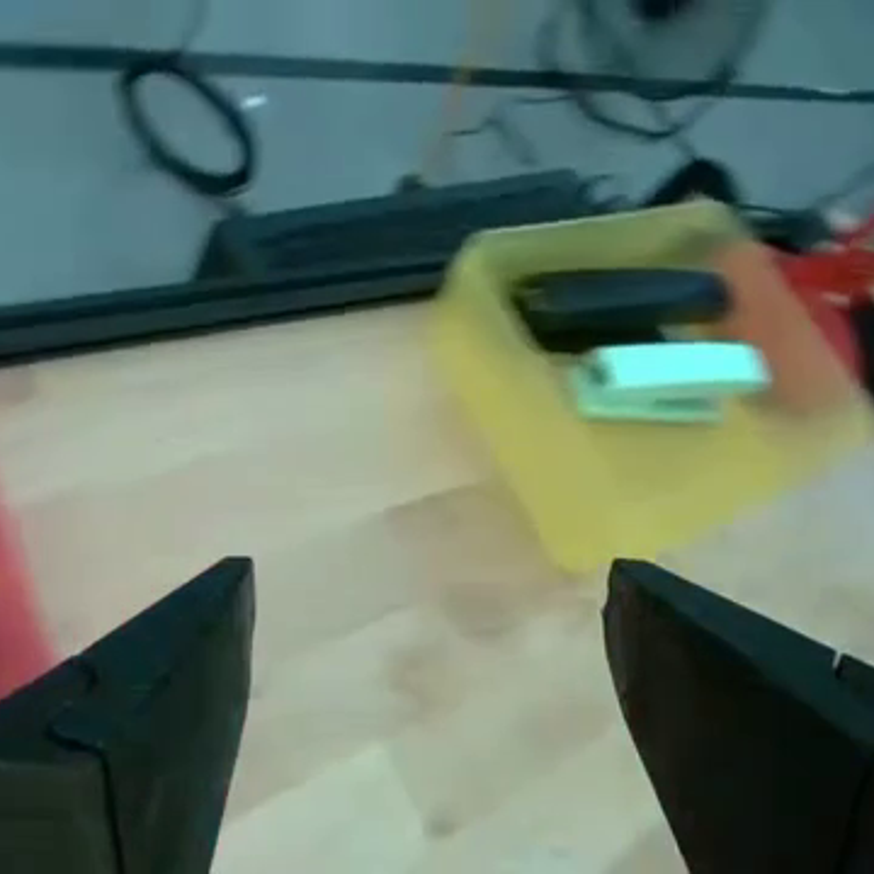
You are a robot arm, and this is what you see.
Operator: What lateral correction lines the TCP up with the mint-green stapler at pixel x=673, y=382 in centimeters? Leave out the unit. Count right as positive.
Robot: 18.2
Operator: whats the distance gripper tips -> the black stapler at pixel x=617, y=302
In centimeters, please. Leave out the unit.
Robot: 40.9
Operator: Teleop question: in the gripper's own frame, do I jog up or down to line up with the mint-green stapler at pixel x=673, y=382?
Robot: down
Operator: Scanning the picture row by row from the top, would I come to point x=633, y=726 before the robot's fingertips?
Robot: no
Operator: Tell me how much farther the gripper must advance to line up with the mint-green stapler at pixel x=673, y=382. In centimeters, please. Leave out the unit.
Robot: 35.9
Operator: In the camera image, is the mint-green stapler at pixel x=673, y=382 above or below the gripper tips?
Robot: above
